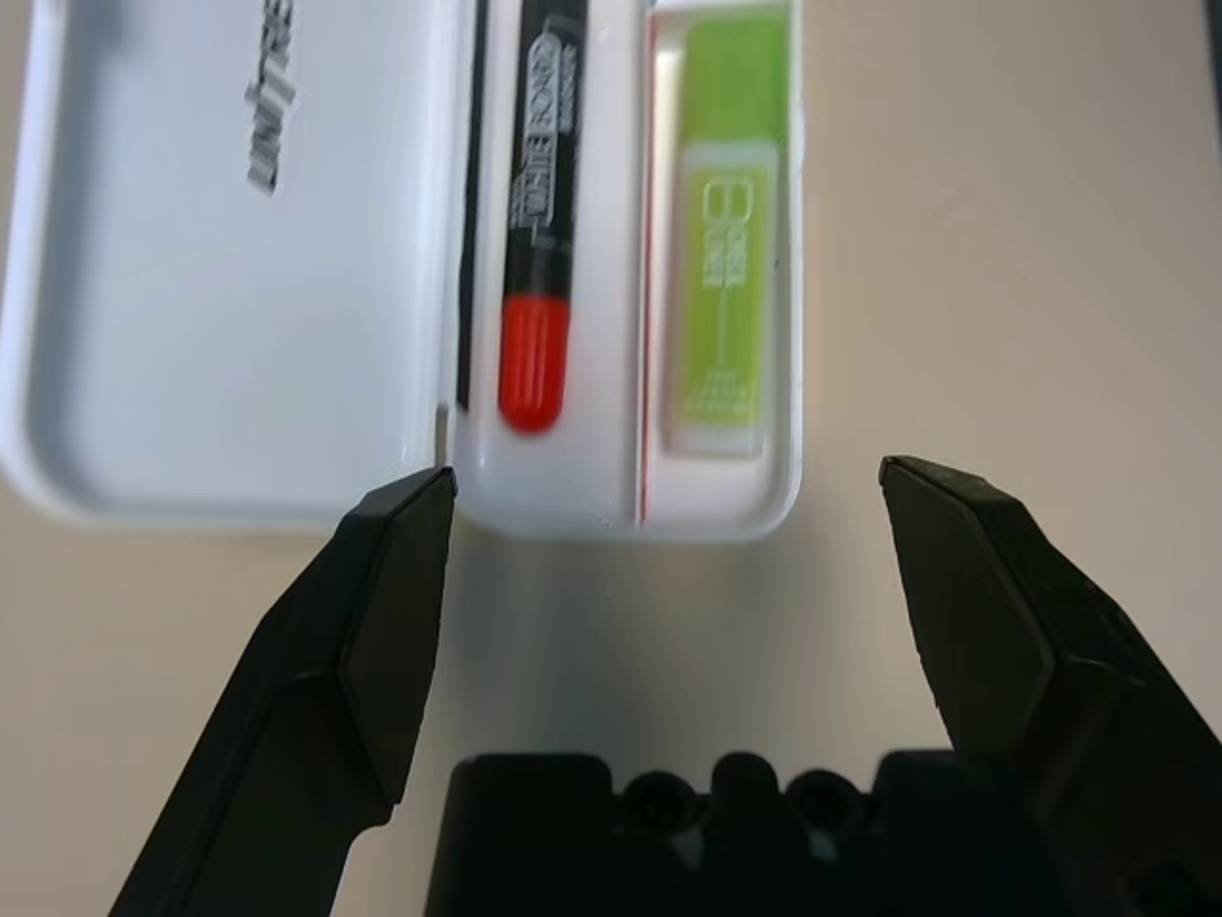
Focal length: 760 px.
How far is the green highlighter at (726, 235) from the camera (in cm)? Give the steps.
Physical size ≈ 2.5 cm
Opposite edges: (676, 233), (777, 237)
Size in pixels = √((777 - 676)² + (237 - 233)²) = 101 px
Depth = focal length · physical size / size in pixels = 760 · 2.5 / 101 = 18.8 cm
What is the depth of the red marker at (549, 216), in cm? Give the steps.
Physical size ≈ 1.6 cm
Opposite edges: (510, 214), (573, 218)
Size in pixels = √((573 - 510)² + (218 - 214)²) = 63 px
Depth = focal length · physical size / size in pixels = 760 · 1.6 / 63 = 19.3 cm
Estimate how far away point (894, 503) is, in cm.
11.7
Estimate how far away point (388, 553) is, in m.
0.095
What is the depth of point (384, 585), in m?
0.092
